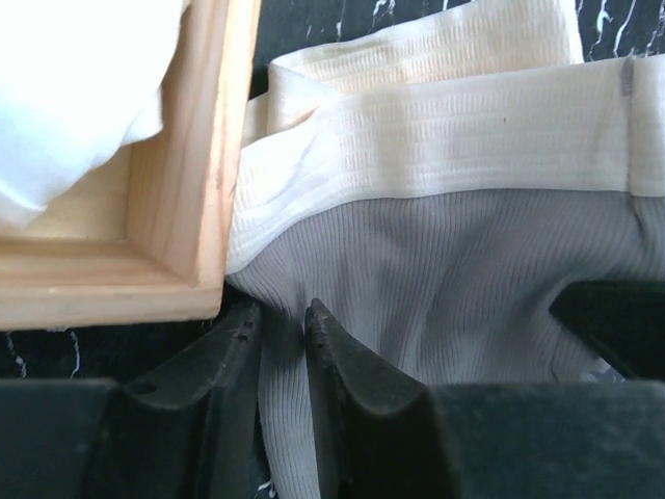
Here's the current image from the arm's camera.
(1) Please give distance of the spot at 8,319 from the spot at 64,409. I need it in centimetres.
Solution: 4.3 cm.
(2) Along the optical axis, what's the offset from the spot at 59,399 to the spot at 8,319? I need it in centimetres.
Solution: 3.1 cm.
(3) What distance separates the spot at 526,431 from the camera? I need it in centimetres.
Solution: 3.3 cm.
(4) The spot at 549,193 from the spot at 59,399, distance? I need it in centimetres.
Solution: 13.8 cm.
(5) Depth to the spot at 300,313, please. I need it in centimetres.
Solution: 14.6 cm.
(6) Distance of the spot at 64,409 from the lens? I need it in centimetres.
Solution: 3.1 cm.
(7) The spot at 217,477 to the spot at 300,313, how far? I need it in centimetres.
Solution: 7.9 cm.
